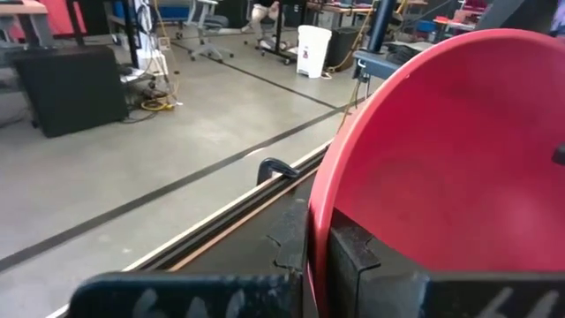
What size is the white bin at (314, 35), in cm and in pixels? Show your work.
Actual size ≈ 65.3 cm
Opposite edges: (304, 73), (316, 26)
Size in pixels = √((316 - 304)² + (73 - 26)²) = 49 px
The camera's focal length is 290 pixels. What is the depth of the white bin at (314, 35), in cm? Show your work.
Distance = focal length · actual size / size in pixels = 290 · 65.3 / 49 = 386.5 cm
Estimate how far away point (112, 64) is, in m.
2.209
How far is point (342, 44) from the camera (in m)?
4.389
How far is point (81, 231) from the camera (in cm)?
149.2
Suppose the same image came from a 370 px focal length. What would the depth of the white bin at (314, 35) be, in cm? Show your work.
Distance = focal length · actual size / size in pixels = 370 · 65.3 / 49 = 493.1 cm
